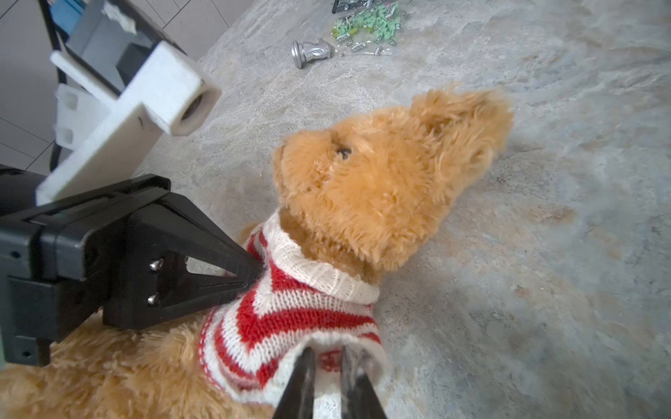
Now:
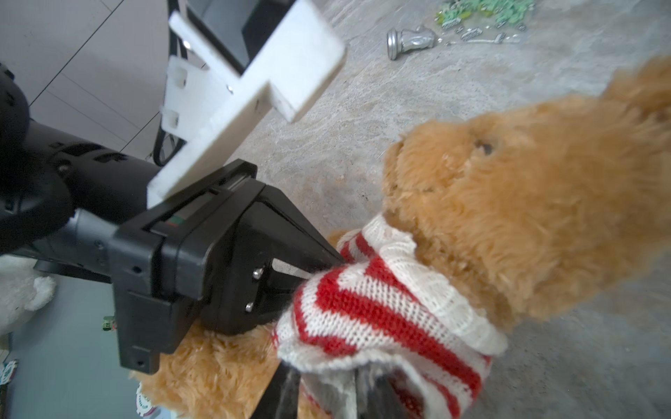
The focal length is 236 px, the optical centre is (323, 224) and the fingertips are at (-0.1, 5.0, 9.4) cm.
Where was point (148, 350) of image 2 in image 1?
[33, 338]
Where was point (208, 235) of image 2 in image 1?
[90, 224]
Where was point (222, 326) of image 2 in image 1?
[124, 321]
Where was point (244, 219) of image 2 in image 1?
[134, 215]
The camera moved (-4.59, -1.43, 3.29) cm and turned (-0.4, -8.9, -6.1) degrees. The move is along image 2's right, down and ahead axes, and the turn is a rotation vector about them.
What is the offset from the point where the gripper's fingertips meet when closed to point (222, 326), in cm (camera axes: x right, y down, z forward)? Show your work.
Same point in image 1: (124, 321)
Lens distortion: small
With the camera's turn undone = (124, 321) rotated by (0.4, 8.9, 6.1) degrees = (173, 291)
Parallax in x = 173 - 222 = -49 px
Pixels from centre = 173 - 323 = -150 px
Depth = (focal length * move right - pixels from centre * move ahead) / parallax = (236 * (-4.59) - (-150) * 3.29) / (-49) = (-1083.24 - (-493.5)) / (-49) = -589.74 / (-49) = 12.0 cm
Right of the camera ≈ -5.1 cm
Down from the camera ≈ 4.8 cm
Offset = (right, down, depth) - fingertips = (-5.1, 4.8, 12.0) - (-0.1, 5.0, 9.4) = (-5.0, -0.2, 2.6) cm
Between the fingers? no
